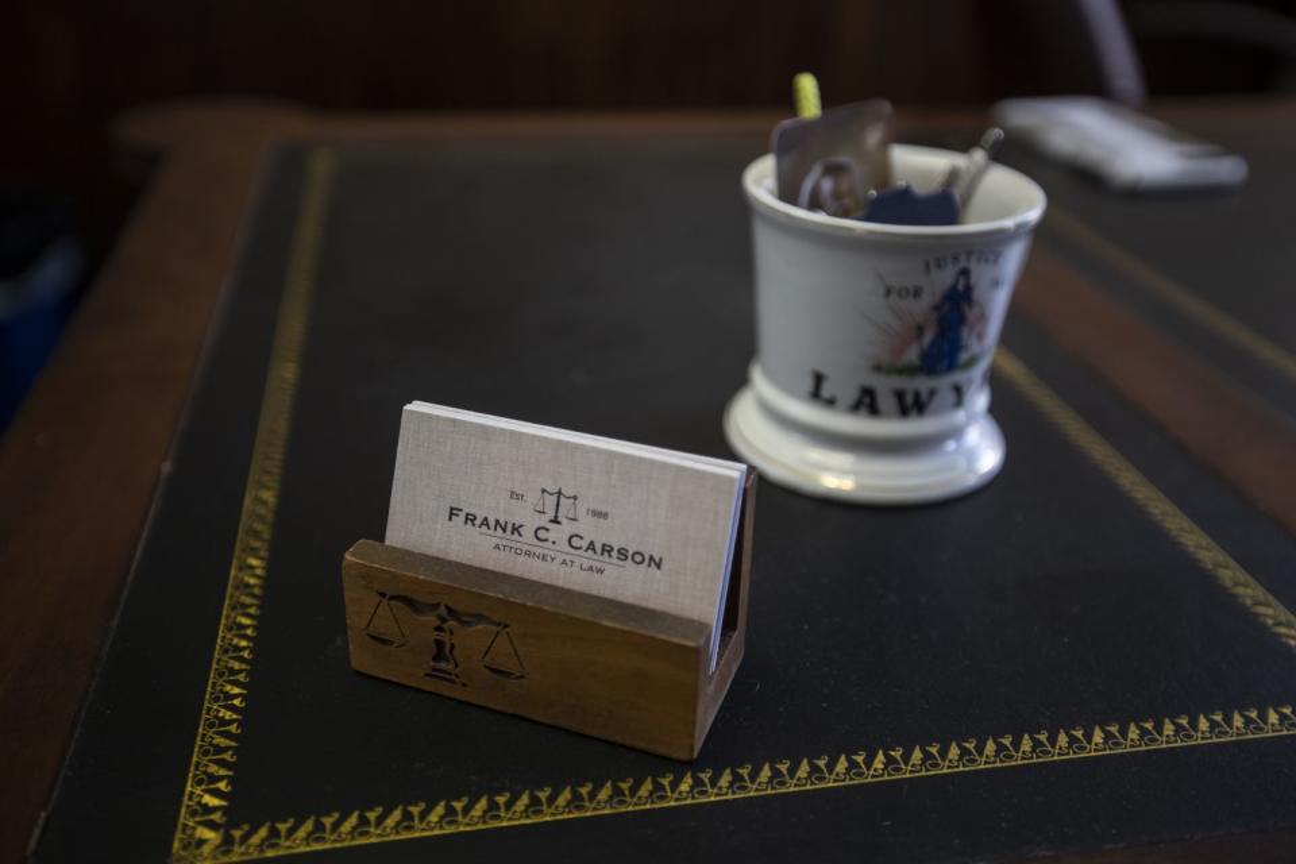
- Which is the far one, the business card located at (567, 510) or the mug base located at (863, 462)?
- The mug base
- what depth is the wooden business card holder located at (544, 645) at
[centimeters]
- 47.1 cm
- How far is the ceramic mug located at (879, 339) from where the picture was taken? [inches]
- 22.0 in
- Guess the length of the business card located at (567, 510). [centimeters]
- 9.0 cm
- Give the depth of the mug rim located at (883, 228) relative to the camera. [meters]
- 0.536 m
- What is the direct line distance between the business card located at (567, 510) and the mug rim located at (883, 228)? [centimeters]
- 13.6 cm
